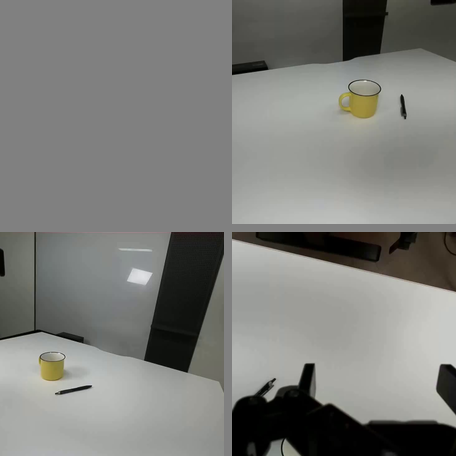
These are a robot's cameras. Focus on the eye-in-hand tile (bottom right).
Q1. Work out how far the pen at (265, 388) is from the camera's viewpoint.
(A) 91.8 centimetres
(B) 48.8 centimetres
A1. B

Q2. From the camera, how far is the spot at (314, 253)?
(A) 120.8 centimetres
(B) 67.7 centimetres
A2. A

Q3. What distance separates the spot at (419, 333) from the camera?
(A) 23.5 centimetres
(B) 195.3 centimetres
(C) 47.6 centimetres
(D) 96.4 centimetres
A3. C

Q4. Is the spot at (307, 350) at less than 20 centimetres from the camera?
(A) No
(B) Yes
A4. A

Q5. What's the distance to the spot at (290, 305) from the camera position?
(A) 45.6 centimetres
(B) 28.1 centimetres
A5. A

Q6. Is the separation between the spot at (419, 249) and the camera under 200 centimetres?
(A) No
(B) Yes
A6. B

